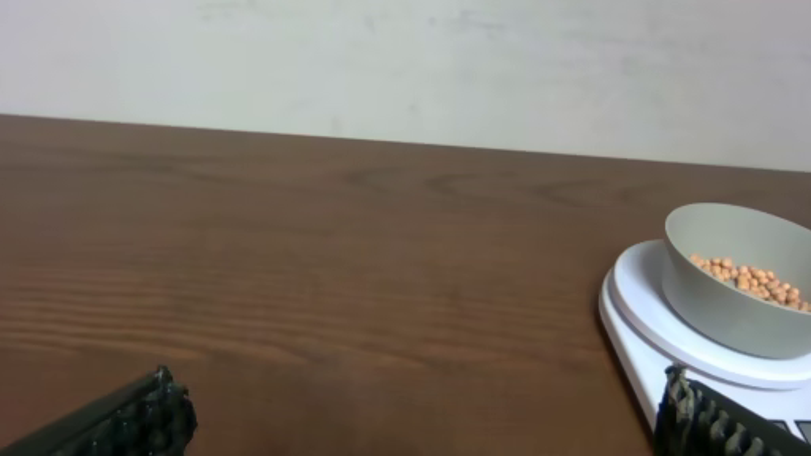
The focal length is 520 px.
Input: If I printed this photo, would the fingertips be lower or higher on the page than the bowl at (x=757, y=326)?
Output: Lower
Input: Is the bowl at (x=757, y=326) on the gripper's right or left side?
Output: Right
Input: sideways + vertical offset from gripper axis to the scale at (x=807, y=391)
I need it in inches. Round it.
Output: Right: 9 inches, down: 6 inches
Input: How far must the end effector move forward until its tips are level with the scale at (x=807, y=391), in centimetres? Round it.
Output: 16 centimetres
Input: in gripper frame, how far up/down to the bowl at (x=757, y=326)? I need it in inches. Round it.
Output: Down: 4 inches
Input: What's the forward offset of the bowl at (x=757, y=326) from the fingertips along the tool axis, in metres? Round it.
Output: 0.16 metres
